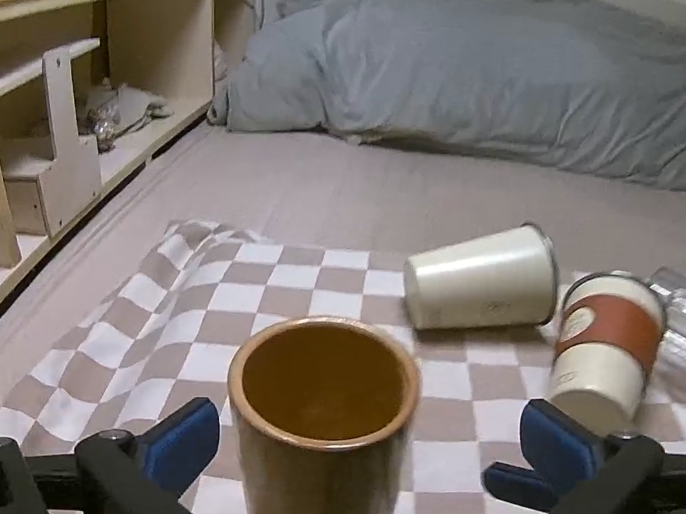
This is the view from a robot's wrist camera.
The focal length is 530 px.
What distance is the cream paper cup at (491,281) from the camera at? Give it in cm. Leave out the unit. 38.2
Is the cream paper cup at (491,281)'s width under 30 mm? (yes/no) no
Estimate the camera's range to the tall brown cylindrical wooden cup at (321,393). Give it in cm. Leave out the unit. 22.1
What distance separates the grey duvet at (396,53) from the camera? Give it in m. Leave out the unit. 0.958
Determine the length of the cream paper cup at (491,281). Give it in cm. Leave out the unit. 11.6
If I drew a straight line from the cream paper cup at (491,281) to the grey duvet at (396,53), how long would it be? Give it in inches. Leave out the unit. 28.6
